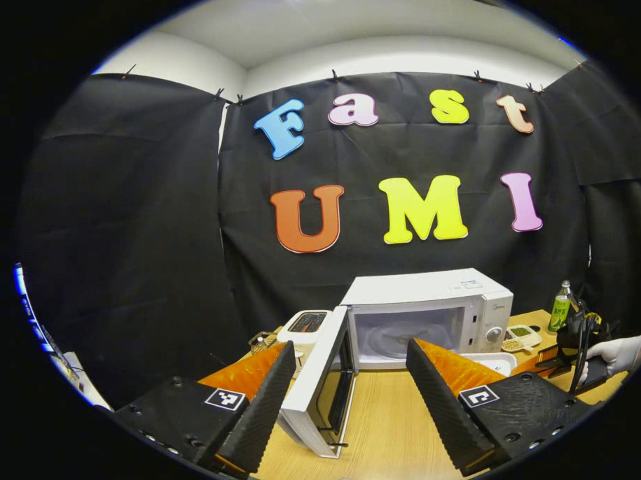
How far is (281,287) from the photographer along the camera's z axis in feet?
2.991

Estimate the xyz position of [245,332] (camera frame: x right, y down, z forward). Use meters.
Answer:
(-0.370, 0.486, 0.935)

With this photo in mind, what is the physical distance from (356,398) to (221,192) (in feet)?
3.334

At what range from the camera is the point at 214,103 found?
0.849m

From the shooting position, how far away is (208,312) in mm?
809

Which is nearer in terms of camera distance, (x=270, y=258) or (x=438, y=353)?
(x=438, y=353)

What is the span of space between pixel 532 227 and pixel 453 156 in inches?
19.62

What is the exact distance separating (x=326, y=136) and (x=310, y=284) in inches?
28.81

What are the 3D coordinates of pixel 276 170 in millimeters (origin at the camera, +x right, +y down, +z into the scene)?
(-205, -351, 948)

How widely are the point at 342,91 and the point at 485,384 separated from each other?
1.241m

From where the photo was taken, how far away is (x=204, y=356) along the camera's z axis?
73.5 centimetres

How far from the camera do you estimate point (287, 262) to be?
91.3cm

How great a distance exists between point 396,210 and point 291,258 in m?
0.476

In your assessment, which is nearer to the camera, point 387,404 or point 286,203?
point 387,404

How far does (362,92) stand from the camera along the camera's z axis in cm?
86.3

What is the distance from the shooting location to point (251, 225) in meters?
0.931

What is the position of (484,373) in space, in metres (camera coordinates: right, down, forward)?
(0.079, 0.077, 0.070)

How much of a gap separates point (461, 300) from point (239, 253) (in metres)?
0.854

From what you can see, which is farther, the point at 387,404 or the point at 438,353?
the point at 387,404

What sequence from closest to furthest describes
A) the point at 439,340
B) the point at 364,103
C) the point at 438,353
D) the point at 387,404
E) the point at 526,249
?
the point at 438,353
the point at 387,404
the point at 439,340
the point at 526,249
the point at 364,103

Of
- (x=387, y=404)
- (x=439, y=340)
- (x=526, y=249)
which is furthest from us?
(x=526, y=249)

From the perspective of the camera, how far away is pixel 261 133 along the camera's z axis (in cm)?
97.9

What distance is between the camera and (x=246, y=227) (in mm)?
931
